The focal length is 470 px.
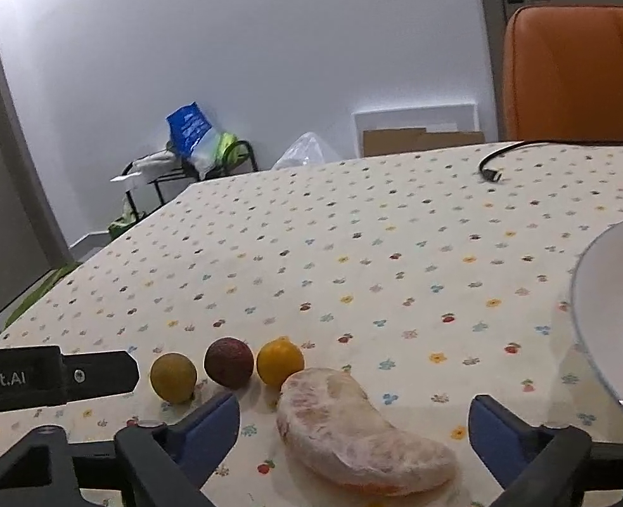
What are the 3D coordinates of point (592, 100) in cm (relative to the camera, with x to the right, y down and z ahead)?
(35.7, -20.6, 51.4)

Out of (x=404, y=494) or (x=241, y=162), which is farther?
(x=241, y=162)

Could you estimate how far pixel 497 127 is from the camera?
1.563 m

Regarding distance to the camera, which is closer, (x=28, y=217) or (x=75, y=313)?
(x=75, y=313)

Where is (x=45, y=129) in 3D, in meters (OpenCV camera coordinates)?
(-1.573, -0.745, 2.415)

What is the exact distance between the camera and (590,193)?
0.334 m

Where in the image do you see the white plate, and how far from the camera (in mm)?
[593,338], 158 mm

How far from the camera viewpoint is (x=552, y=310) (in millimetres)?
226

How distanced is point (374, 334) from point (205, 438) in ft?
0.516

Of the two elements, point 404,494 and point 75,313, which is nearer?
point 404,494

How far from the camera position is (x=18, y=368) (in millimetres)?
128

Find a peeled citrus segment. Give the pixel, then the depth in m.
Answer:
(362,440), 0.168 m

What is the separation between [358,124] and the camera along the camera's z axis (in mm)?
1744

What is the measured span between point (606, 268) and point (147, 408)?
9.86 inches

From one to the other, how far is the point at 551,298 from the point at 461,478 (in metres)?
0.124

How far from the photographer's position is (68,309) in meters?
0.378

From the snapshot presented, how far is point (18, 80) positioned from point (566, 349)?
2940mm

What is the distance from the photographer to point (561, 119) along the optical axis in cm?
49.1

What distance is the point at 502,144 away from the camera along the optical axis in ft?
1.529
